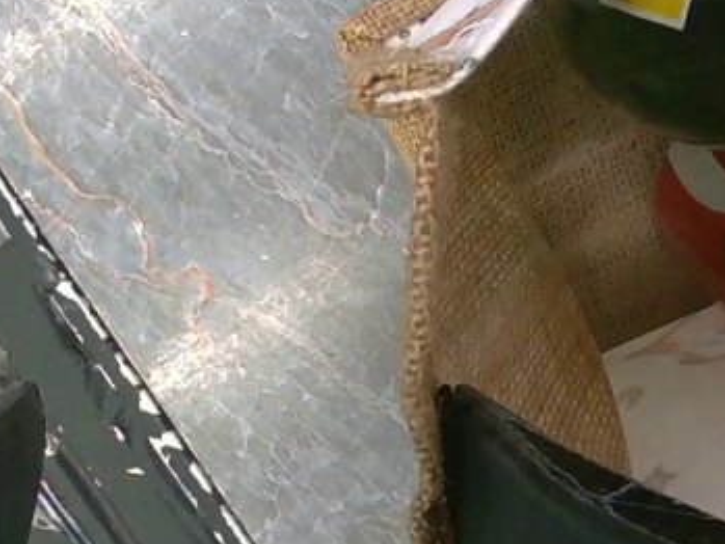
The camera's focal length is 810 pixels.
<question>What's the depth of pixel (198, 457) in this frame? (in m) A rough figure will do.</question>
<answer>0.29 metres</answer>
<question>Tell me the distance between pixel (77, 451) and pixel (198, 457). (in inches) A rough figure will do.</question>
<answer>2 inches</answer>
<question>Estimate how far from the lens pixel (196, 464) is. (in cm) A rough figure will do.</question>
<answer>29 centimetres</answer>
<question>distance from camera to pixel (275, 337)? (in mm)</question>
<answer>274 millimetres</answer>
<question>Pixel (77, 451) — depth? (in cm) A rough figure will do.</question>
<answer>29 centimetres</answer>
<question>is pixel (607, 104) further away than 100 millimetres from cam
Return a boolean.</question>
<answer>true</answer>
